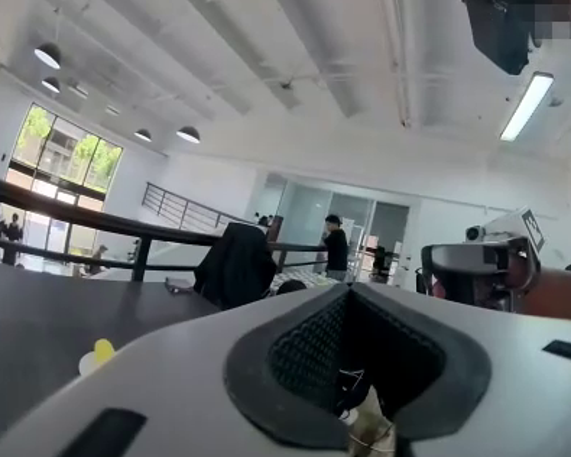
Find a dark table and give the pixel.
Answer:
(9, 343)

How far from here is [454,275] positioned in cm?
20.5

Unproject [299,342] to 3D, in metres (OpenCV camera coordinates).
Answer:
(0.004, 0.042, 0.082)

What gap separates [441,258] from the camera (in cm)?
19.4

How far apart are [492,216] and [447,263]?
370.9 cm

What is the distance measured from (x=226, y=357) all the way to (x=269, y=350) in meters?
0.012

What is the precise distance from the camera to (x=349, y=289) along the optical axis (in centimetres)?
10.5

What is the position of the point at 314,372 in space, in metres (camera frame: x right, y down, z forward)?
(0.009, 0.064, 0.092)

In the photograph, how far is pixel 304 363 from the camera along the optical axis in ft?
0.281

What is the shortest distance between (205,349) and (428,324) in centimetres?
7.0

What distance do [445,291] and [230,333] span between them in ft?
0.829

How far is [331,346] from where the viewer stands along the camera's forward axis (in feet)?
0.335

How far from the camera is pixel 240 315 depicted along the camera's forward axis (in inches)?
3.41

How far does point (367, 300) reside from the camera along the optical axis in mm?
93

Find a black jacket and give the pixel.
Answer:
(236, 263)

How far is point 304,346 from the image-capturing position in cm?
8.4
